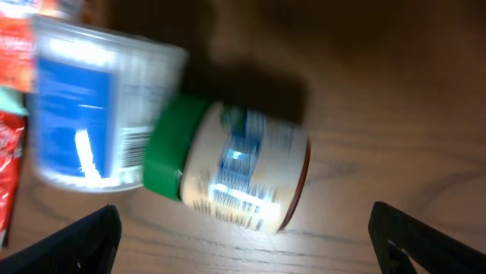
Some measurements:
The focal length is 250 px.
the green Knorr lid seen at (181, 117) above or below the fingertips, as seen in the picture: Above
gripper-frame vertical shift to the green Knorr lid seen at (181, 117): Up by 0.026 metres
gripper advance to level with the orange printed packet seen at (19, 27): 0.101 metres
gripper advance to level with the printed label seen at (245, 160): 0.032 metres
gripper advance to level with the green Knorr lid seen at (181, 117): 0.050 metres
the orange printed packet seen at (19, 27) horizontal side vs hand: Left
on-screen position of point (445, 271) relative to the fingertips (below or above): Below
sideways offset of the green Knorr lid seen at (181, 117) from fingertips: Left by 0.031 metres
